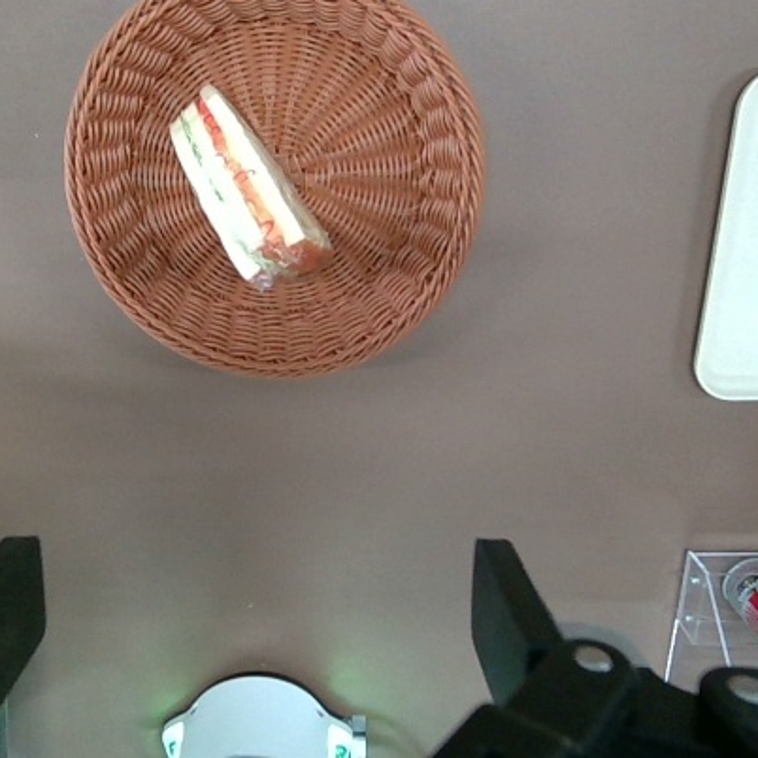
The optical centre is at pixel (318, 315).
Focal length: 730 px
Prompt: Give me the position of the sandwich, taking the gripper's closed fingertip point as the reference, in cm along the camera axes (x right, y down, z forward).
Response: (-3.5, -13.6, 31.1)

